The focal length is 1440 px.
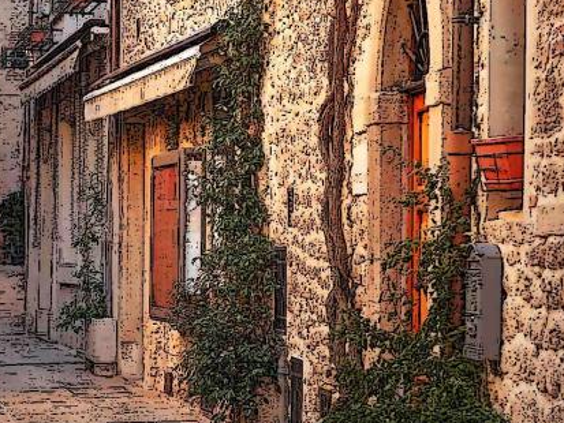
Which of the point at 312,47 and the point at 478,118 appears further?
the point at 312,47

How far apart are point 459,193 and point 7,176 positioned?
28260 millimetres

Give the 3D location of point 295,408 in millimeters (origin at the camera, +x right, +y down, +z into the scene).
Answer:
(92, 1322, 9601)

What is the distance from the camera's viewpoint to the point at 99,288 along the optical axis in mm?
15819

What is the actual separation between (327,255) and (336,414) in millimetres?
2280

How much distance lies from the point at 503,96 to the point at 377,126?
1835 millimetres

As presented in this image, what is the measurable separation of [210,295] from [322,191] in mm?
2625

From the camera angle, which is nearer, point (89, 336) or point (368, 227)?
point (368, 227)

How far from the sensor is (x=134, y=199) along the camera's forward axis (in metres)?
14.7

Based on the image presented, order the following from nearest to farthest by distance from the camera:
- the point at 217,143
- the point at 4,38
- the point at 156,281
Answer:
the point at 217,143 < the point at 156,281 < the point at 4,38

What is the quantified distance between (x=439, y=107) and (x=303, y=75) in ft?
9.22

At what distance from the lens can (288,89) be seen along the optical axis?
953cm

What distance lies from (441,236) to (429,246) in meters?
0.10

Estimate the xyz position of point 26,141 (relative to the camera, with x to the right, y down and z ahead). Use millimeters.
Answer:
(-3596, -993, 20167)

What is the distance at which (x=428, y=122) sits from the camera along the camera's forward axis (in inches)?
287

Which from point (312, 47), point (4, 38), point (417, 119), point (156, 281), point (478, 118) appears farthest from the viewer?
point (4, 38)

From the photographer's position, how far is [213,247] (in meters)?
11.0

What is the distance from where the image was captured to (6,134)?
33.4 meters

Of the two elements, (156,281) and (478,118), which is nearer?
(478,118)

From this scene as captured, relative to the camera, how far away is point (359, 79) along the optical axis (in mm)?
7885

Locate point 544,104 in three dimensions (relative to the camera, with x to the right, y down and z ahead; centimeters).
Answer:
(94, -38, 523)

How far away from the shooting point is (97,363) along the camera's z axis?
15.0m

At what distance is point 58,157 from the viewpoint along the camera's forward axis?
1842 cm
